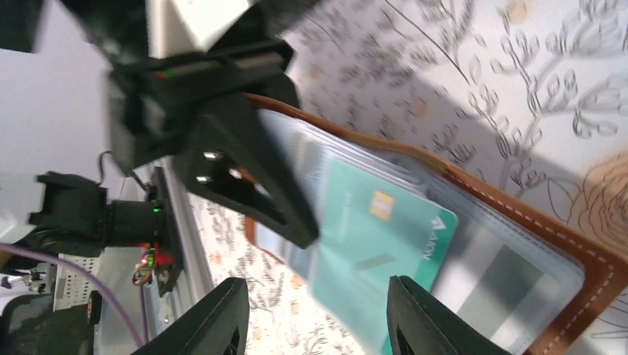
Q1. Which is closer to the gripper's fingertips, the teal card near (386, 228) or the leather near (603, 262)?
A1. teal card

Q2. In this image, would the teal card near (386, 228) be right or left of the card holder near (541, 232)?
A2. left

